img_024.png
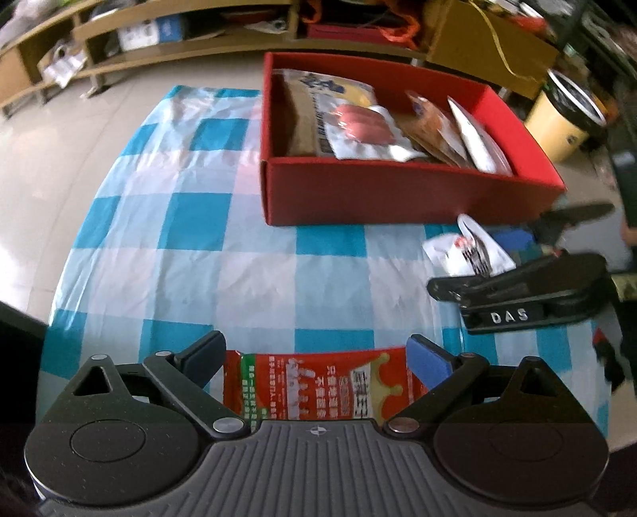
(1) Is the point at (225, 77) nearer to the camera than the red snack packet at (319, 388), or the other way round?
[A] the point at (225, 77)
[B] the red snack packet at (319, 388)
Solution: [B] the red snack packet at (319, 388)
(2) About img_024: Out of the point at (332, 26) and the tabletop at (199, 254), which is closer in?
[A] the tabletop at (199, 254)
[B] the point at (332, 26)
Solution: [A] the tabletop at (199, 254)
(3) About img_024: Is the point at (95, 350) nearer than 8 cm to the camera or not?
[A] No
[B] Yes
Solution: [A] No
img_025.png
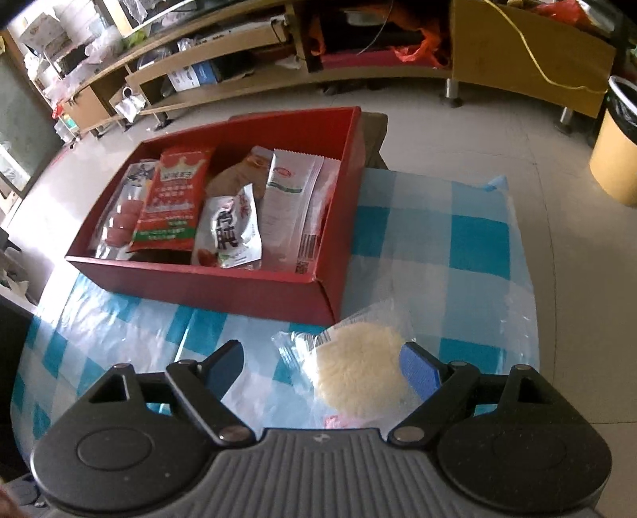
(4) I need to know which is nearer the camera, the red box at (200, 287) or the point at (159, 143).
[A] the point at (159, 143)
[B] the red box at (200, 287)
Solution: [B] the red box at (200, 287)
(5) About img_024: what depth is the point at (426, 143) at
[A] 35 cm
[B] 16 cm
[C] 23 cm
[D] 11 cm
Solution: [C] 23 cm
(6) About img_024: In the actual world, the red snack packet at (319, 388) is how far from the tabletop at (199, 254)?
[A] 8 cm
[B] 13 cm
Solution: [B] 13 cm
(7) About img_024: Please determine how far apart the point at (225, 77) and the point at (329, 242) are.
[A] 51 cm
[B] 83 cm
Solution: [B] 83 cm
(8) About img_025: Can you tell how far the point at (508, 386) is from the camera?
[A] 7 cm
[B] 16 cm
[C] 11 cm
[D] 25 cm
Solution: [A] 7 cm
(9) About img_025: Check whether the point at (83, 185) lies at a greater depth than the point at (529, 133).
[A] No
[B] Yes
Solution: [B] Yes
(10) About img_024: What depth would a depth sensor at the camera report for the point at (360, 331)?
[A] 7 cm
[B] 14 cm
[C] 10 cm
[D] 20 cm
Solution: [D] 20 cm
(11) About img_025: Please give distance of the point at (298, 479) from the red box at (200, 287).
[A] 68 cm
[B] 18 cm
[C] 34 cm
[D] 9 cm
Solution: [B] 18 cm
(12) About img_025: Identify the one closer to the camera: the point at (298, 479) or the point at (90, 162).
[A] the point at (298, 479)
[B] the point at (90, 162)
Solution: [A] the point at (298, 479)
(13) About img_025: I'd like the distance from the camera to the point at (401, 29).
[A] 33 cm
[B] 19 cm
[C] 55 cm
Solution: [C] 55 cm
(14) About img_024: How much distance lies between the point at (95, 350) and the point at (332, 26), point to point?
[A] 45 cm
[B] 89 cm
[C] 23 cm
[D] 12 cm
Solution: [B] 89 cm
